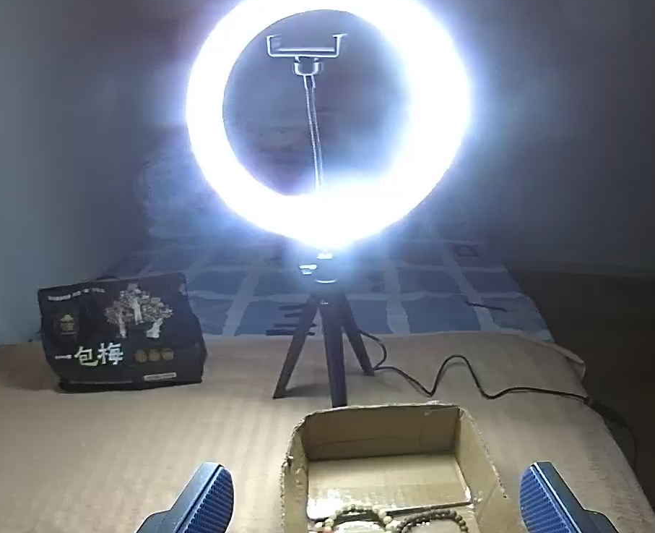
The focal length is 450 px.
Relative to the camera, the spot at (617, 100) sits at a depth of 56 inches.
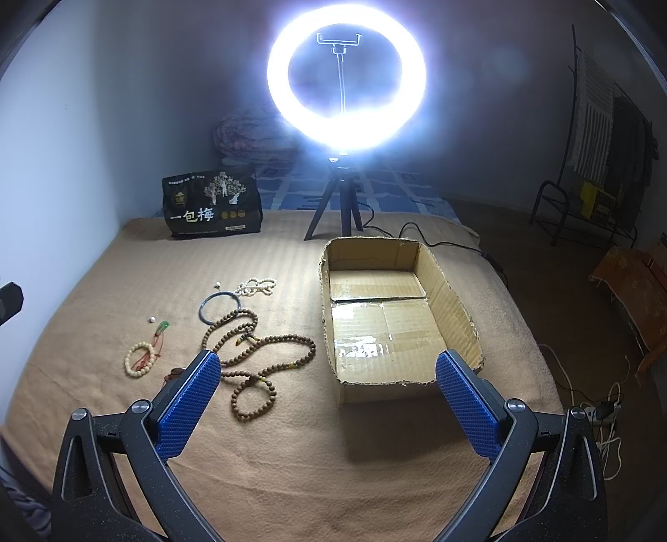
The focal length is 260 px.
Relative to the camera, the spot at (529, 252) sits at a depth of 46 inches.
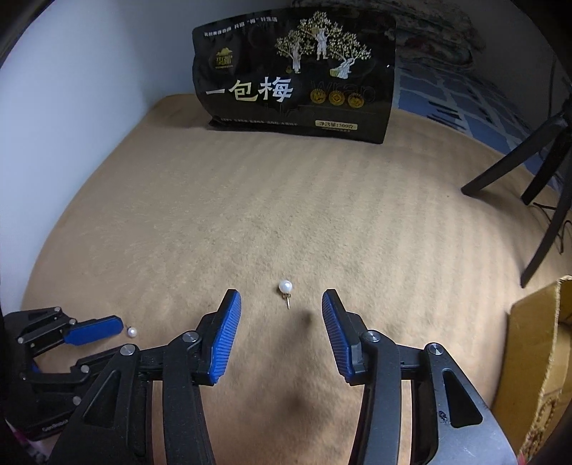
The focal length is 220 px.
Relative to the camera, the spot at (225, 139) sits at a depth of 10 inches.
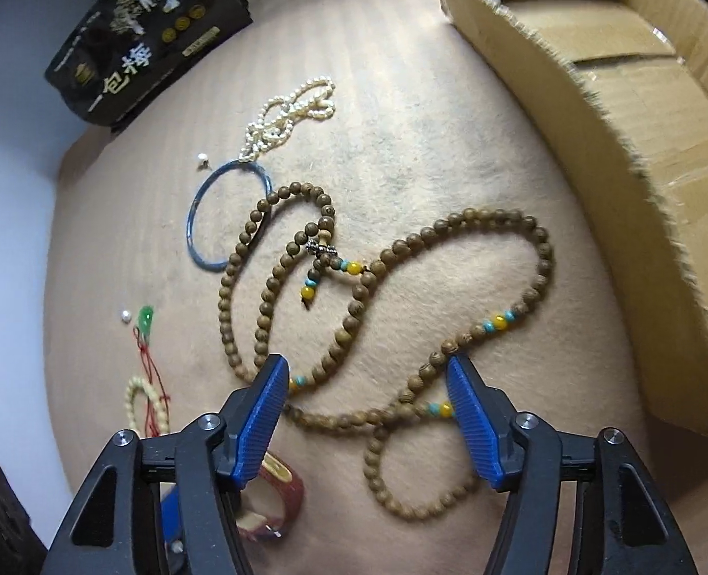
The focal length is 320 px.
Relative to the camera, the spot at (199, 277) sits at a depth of 7 inches.
